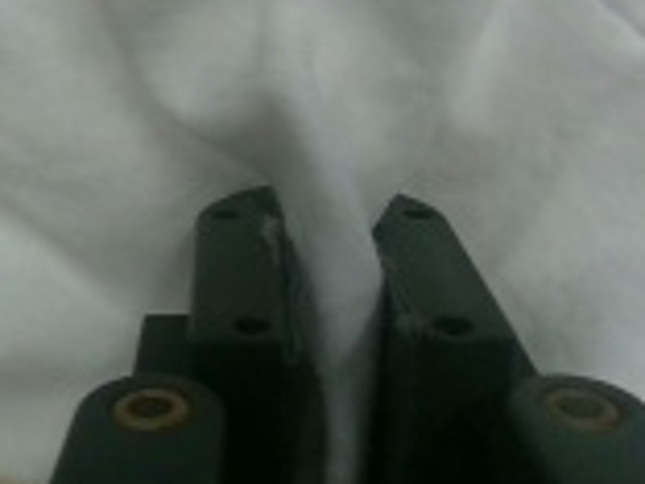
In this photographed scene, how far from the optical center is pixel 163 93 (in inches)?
4.65

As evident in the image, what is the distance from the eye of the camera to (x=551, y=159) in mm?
125

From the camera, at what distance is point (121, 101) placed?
119mm

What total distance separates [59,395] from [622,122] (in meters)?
0.082

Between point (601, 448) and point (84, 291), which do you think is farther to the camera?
point (84, 291)

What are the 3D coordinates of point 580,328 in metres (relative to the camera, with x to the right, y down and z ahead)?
(0.031, 0.010, 0.112)

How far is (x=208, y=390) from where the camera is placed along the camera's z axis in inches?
2.92

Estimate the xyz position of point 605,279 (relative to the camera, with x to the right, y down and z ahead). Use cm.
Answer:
(3.5, 0.5, 11.5)

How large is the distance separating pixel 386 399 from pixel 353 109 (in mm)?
47

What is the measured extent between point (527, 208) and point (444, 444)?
0.164 feet

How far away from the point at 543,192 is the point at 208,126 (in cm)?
4.5

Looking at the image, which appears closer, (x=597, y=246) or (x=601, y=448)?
(x=601, y=448)

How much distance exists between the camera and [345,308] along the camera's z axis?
9.4cm

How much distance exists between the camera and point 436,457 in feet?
0.263

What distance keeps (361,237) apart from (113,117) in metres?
0.041

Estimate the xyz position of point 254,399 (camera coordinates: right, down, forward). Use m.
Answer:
(-0.006, 0.014, 0.078)

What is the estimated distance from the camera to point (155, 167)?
0.115 meters

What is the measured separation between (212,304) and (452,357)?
0.022 meters

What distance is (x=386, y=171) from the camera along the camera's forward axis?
118 mm

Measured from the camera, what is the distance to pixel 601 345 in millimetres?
110
